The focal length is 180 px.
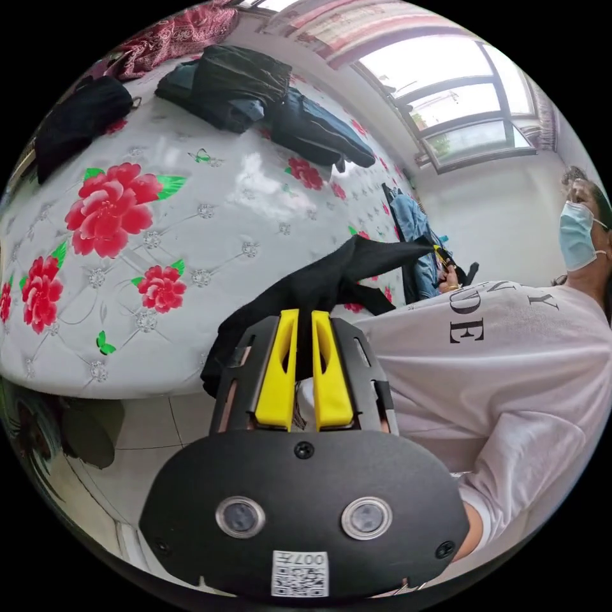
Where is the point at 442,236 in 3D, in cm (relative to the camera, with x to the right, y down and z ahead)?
(159.9, -87.6, 165.8)

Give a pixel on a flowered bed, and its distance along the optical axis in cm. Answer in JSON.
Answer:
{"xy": [191, 210], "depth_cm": 25.4}

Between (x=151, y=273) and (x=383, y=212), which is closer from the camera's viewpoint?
(x=151, y=273)

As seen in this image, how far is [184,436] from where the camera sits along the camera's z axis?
0.722m

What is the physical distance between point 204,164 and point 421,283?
1033mm

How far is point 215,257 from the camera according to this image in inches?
11.19

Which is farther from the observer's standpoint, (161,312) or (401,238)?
(401,238)

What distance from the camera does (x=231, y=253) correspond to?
305 mm

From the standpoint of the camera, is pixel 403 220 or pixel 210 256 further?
pixel 403 220

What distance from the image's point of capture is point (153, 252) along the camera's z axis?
212 mm

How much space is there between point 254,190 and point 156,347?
36.8cm

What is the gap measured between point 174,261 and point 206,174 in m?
0.202

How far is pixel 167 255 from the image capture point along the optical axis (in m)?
0.228

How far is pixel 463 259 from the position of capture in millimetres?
1542

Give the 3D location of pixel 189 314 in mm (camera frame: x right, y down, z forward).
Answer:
(-186, 7, 246)

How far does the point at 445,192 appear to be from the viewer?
1.482 m

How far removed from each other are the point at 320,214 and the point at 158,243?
42.3 cm

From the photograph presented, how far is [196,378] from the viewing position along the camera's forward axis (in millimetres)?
239
